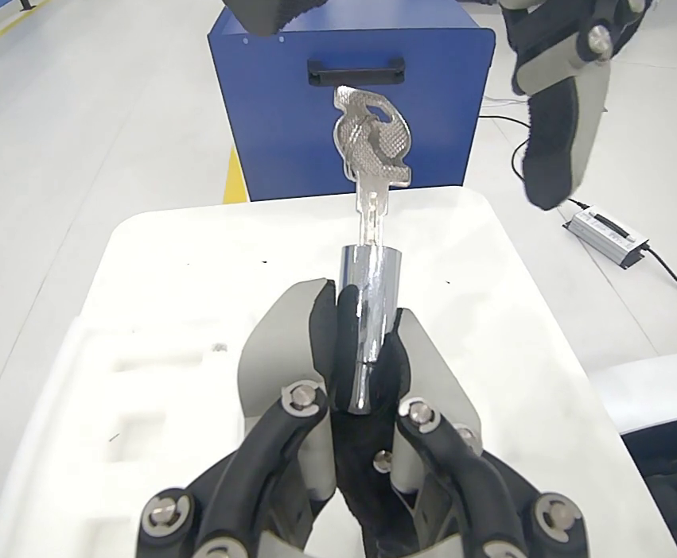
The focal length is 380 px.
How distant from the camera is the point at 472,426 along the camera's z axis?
0.083 meters

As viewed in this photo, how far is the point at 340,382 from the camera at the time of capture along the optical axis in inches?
4.20

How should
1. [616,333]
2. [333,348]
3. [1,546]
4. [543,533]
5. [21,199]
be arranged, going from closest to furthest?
[543,533]
[333,348]
[1,546]
[616,333]
[21,199]

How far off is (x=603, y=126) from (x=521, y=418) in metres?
2.394

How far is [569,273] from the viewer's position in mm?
1351

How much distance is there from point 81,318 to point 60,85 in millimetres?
2993

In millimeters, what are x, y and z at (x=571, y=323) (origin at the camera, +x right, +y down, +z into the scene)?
(769, 144, 1195)

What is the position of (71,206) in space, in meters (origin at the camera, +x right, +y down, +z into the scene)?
(-1.149, -0.313, 1.706)

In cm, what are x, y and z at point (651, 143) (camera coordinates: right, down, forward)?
(169.2, -74.7, 197.1)

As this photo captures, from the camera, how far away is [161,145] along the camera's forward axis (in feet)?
6.628

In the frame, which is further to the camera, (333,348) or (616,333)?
(616,333)

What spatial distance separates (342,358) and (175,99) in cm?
267.9

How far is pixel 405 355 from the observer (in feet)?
0.332

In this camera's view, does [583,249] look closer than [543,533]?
No

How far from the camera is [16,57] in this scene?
3.124 meters

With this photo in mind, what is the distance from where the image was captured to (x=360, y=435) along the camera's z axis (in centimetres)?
10.5

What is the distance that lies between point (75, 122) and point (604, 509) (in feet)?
9.251

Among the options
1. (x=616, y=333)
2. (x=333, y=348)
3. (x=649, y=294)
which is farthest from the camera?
(x=649, y=294)

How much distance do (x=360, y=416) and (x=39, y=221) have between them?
2009mm

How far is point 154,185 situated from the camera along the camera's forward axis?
5.833ft

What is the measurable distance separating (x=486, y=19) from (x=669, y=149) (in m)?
2.150

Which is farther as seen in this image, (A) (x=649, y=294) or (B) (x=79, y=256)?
(B) (x=79, y=256)

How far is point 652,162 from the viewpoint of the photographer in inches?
72.81
